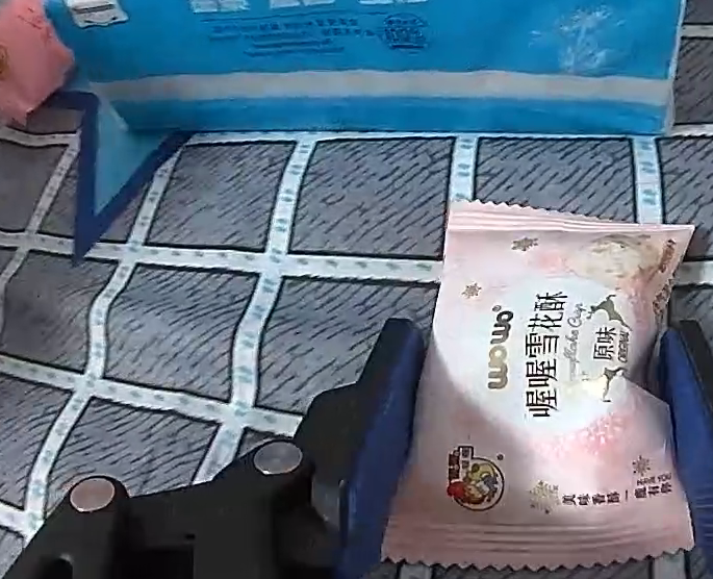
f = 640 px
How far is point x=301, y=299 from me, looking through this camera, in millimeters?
144 mm
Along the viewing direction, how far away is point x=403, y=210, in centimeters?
14.7 cm
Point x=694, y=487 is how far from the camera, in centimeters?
8.2 cm
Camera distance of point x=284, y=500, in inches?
3.2 in
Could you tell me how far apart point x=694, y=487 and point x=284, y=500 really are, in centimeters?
5.7 cm
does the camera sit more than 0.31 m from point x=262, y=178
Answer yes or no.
no
